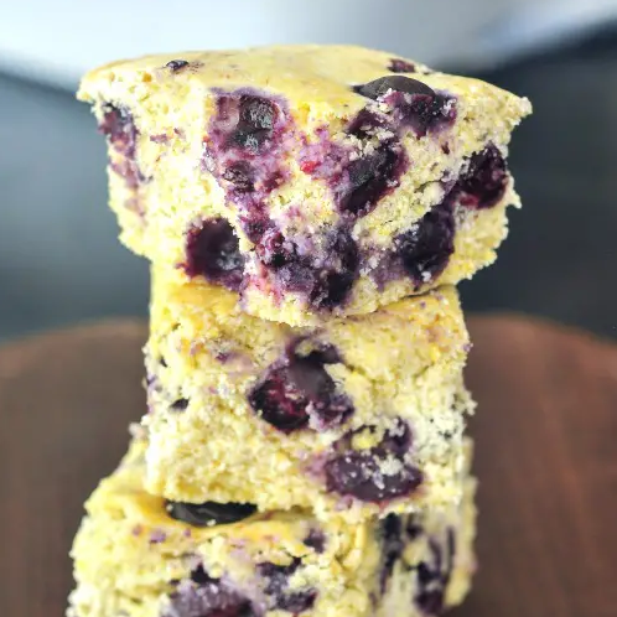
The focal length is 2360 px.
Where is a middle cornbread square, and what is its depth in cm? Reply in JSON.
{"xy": [305, 405], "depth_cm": 33.2}
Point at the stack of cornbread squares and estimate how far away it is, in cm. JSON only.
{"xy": [290, 378], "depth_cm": 33.1}
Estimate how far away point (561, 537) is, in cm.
38.9
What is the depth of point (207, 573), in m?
0.345
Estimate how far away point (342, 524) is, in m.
0.340
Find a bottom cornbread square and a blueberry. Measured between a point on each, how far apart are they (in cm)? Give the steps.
Bottom cornbread square: pixel (257, 605), depth ≈ 34.6 cm
Blueberry: pixel (413, 102), depth ≈ 31.6 cm
Offset across the image ≈ 7.5 cm
Depth offset = 34.6 - 31.6 = 3.0 cm
Total distance = sqrt(offset across the image^2 + depth offset^2) = sqrt(7.5^2 + 3.0^2) = 8.1 cm
